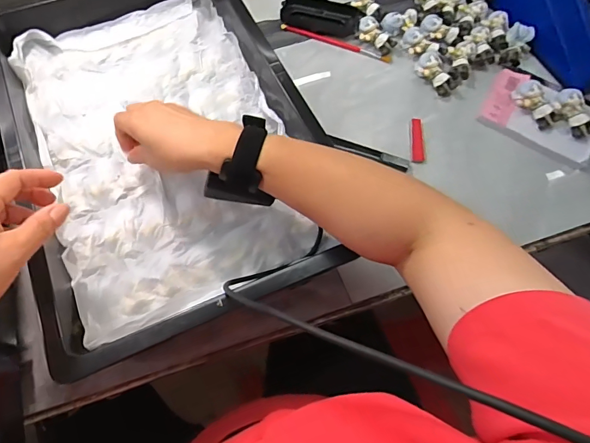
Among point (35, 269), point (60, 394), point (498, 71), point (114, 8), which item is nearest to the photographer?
point (35, 269)

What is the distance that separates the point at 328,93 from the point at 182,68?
19.5cm

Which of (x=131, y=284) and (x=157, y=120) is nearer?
(x=157, y=120)

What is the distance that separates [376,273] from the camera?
18.43 inches

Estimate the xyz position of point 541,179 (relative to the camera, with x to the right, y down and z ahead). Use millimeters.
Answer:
(271, -51, 508)

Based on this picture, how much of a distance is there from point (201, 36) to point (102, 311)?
0.356m

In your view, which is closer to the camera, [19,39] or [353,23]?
[19,39]

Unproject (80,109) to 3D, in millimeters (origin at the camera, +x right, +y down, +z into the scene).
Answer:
(-255, -133, 435)

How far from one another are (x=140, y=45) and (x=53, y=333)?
0.366 metres

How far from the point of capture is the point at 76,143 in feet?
1.381

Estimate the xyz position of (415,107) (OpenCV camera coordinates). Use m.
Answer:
(0.148, -0.147, 0.533)

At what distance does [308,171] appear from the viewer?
1.083ft

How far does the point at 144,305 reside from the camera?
0.376 meters

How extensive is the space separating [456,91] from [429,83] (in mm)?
34

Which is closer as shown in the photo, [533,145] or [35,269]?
[35,269]

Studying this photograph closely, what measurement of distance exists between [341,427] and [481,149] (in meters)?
0.385

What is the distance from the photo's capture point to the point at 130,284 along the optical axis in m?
0.377

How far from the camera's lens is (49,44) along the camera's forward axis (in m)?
0.449

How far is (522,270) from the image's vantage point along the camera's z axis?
296mm

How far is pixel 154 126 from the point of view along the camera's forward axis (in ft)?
1.110

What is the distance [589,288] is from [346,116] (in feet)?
1.492

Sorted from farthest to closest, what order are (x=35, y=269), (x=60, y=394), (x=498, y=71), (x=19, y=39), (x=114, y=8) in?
(x=498, y=71) → (x=114, y=8) → (x=19, y=39) → (x=60, y=394) → (x=35, y=269)

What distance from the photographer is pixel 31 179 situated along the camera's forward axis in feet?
0.879
